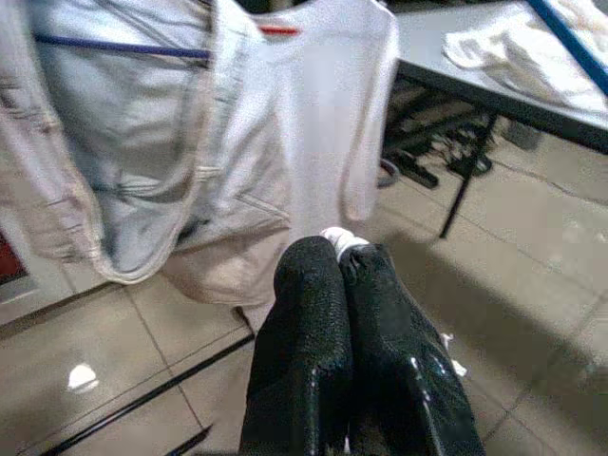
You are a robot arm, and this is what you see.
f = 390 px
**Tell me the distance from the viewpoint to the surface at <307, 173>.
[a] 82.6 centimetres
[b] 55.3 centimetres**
b

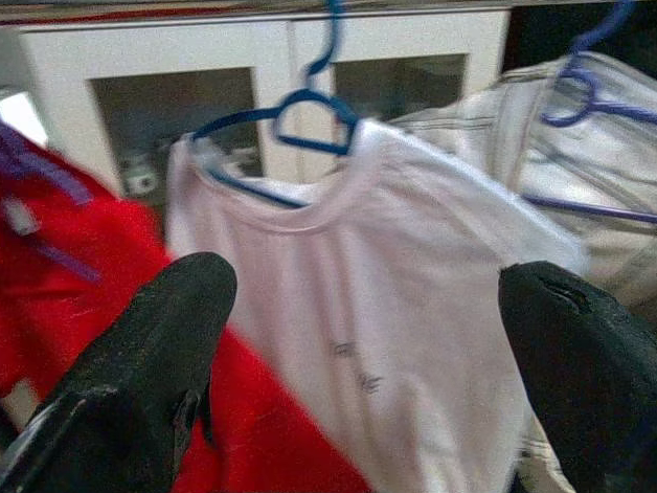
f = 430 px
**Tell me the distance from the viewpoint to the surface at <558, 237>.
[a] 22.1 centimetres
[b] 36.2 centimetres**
a

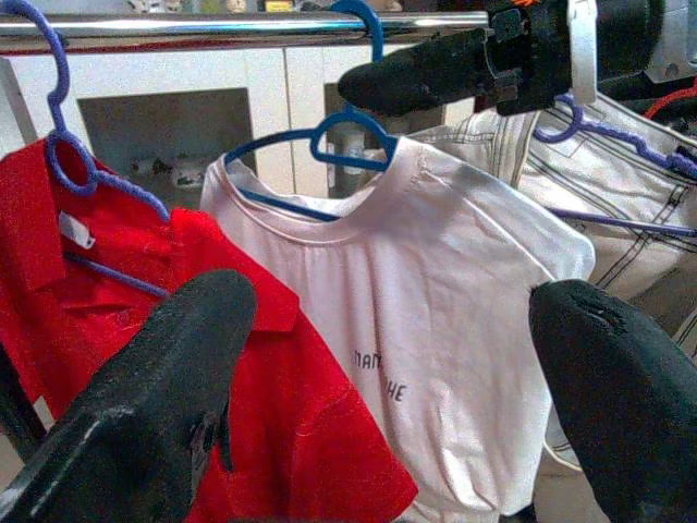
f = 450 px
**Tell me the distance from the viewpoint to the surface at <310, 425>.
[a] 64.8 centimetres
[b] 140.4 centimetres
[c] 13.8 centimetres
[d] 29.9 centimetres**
d

